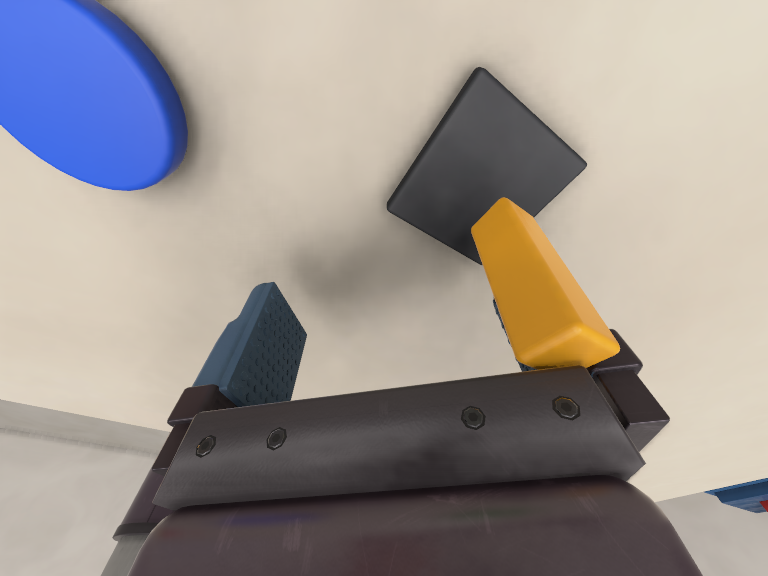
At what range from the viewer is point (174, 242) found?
0.472 feet

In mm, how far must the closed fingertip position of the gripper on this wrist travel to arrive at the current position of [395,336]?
70

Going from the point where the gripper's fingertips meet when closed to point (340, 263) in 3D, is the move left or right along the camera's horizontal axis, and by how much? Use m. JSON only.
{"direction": "left", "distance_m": 0.026}

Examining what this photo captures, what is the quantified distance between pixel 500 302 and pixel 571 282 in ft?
0.056

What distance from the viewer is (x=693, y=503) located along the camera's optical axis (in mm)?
2305

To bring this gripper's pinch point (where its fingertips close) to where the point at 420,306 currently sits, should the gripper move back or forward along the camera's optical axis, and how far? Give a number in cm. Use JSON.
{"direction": "forward", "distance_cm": 4.4}

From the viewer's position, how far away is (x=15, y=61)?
86 millimetres

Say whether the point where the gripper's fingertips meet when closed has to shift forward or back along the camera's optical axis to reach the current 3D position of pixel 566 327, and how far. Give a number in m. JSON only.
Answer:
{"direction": "back", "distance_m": 0.075}

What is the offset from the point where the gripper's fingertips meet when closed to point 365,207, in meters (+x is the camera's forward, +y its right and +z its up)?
(0.001, -0.011, 0.040)

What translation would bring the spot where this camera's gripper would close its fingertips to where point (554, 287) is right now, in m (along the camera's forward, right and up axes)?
(-0.069, 0.035, 0.003)

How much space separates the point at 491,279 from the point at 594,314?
0.025 metres

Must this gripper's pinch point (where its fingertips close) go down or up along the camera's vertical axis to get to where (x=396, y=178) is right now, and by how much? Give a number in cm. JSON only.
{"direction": "up", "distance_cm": 5.0}

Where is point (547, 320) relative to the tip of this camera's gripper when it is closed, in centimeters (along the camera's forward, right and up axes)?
(-7.1, 3.3, -0.4)

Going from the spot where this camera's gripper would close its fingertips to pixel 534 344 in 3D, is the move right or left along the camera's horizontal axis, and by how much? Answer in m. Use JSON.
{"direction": "right", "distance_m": 0.030}

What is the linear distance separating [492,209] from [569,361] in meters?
0.053

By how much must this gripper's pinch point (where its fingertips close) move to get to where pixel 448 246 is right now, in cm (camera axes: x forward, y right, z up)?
(0.8, 3.0, 2.3)

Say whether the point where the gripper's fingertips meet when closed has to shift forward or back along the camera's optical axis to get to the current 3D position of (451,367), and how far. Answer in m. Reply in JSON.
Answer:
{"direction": "forward", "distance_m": 0.088}

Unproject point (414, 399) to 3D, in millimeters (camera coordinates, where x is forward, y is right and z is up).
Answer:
(63, 7, -25)

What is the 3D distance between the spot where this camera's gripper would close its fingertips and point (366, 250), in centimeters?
3.0

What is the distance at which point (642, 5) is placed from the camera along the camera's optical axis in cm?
8.9
